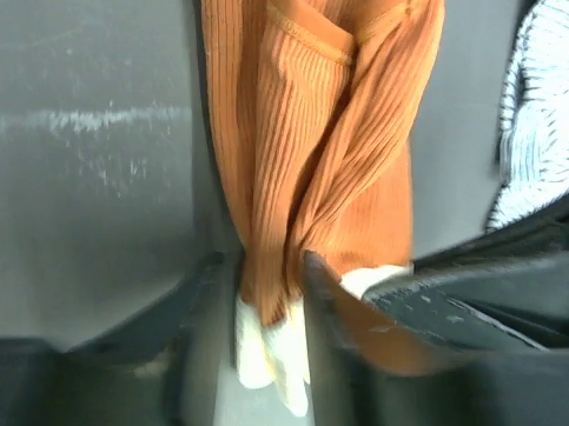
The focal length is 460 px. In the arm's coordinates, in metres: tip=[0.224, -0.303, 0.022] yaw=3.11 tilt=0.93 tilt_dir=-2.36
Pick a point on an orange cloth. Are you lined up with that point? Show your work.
Orange cloth: pixel (322, 14)
Going straight down, the gripper lands at: (262, 262)
Offset right in the image ≈ 0.016 m
Offset up in the image ≈ 0.076 m
Image right, in the arm's axes = (cos(yaw), sin(yaw)) = (cos(3.11), sin(3.11)) = (-1.000, 0.032)
Image up, in the arm's axes = (-sin(yaw), cos(yaw)) = (-0.032, -1.000)
Move = offset right × image right + offset up × image up = 0.016 × (-1.000, 0.032) + 0.076 × (-0.032, -1.000) = (-0.018, -0.075) m
Target = tip + move = (0.224, -0.303) + (-0.018, -0.075) = (0.206, -0.378) m
Distance to move = √((-0.018)² + (-0.075)²) = 0.077 m
Lined up (within 0.02 m)? 0.077 ≥ 0.02, so no
